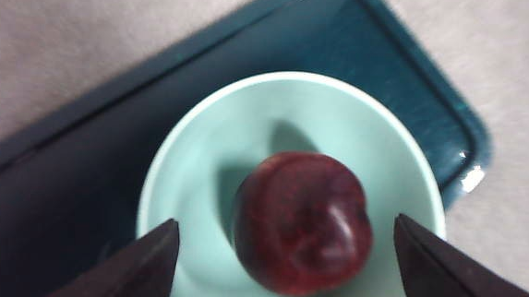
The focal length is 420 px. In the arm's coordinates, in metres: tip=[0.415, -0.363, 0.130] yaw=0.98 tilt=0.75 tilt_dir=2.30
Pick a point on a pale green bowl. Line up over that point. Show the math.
Pale green bowl: at (218, 137)
Where the gripper would land: (269, 241)
Error right in the image ≈ -0.020 m
Error up in the image ≈ 0.052 m
Image right, in the arm's axes = (cos(yaw), sin(yaw)) = (cos(0.98), sin(0.98)) = (0.557, 0.830)
Image up, in the arm's axes = (-sin(yaw), cos(yaw)) = (-0.830, 0.557)
Move = error right · image right + error up · image up = -0.020 · (0.557, 0.830) + 0.052 · (-0.830, 0.557) = (-0.054, 0.012) m
New position = tip + move = (0.415, -0.363) + (-0.054, 0.012) = (0.361, -0.351) m
Distance to move = √((-0.054)² + 0.012²) = 0.055 m
Lined up to begin with (within 0.02 m)? 0.055 ≥ 0.02, so no
